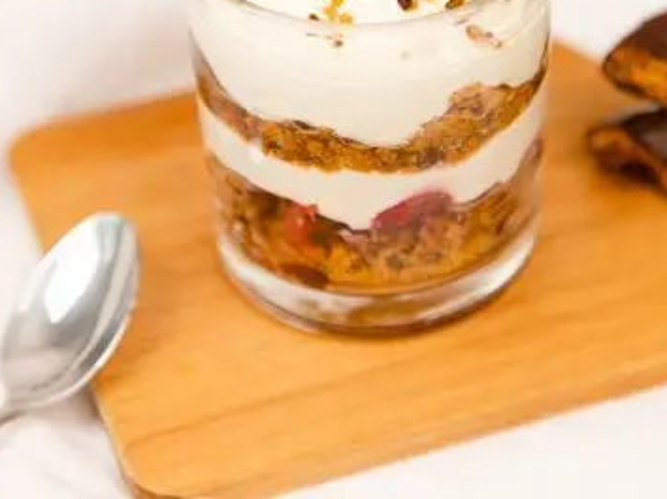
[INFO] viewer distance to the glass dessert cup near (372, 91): 18.4in
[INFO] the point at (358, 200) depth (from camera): 18.9in
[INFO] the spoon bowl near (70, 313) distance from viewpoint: 20.0in
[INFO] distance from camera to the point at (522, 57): 19.0in
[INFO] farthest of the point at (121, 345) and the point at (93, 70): the point at (93, 70)
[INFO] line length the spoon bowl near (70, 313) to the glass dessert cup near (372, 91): 3.4in
